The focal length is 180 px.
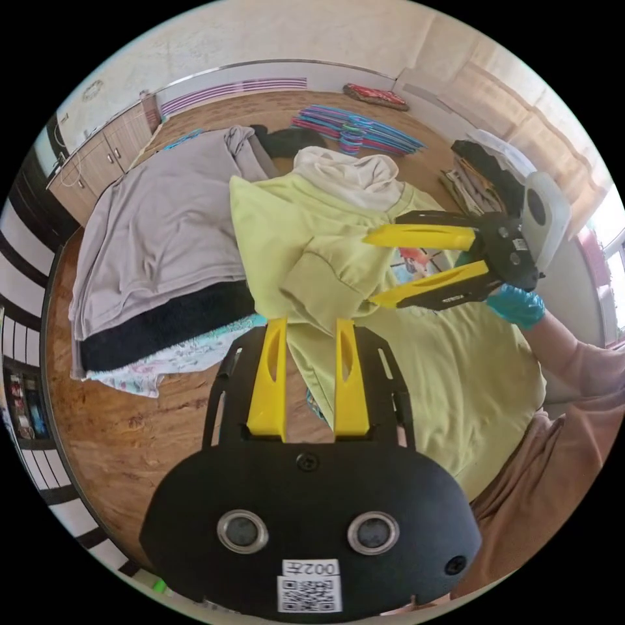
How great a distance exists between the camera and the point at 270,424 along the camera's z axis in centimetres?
6.1

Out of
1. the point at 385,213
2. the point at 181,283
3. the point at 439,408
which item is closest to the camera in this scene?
the point at 439,408

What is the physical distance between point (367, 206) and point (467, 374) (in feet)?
1.369

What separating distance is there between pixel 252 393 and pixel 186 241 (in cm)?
33.7

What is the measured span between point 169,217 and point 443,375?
602 mm

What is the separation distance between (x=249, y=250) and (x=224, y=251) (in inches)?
2.28

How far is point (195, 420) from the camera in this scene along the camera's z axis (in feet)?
2.414

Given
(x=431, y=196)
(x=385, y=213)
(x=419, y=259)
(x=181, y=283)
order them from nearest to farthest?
(x=181, y=283)
(x=419, y=259)
(x=385, y=213)
(x=431, y=196)

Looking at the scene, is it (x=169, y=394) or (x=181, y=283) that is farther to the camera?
(x=169, y=394)

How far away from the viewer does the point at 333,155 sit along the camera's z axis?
40.1 cm

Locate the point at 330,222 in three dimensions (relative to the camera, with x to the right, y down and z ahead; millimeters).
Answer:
(29, -186, 332)

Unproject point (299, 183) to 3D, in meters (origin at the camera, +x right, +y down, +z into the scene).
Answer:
(-0.036, -0.303, 0.348)

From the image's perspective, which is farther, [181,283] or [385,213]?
[385,213]

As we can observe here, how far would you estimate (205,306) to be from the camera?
28.2 cm

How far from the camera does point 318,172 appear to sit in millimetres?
346

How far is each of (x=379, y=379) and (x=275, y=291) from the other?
0.208m

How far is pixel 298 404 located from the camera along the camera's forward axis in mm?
830

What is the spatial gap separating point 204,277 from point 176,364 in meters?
0.299

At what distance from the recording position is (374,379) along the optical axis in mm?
78

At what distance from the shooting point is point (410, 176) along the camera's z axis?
51.0 cm

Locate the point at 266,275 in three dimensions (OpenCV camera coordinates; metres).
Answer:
(-0.071, -0.062, 0.256)

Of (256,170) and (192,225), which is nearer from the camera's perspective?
(192,225)

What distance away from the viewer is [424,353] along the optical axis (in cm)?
25.2
